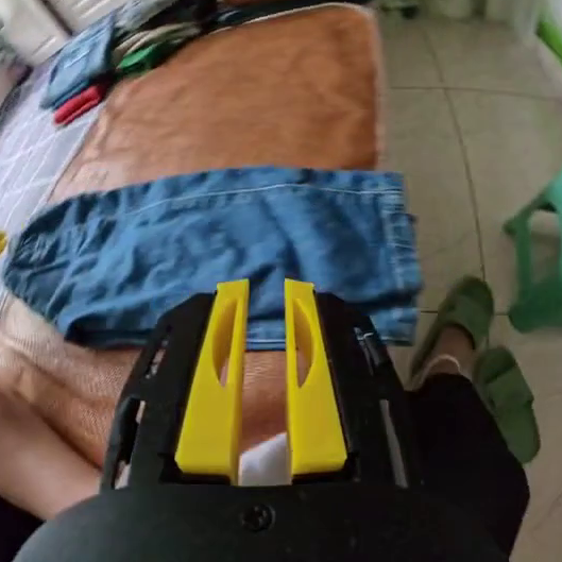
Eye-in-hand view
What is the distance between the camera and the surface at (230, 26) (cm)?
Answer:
61.1
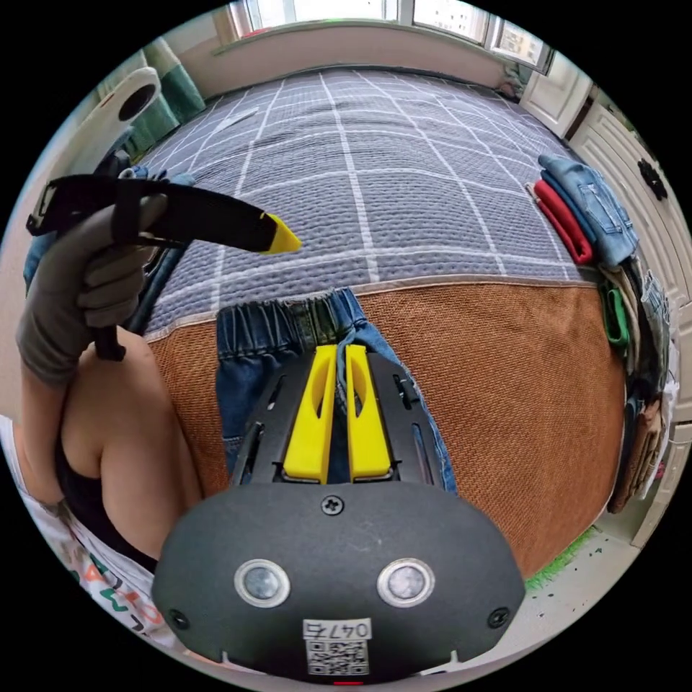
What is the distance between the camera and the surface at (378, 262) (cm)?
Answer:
23.6
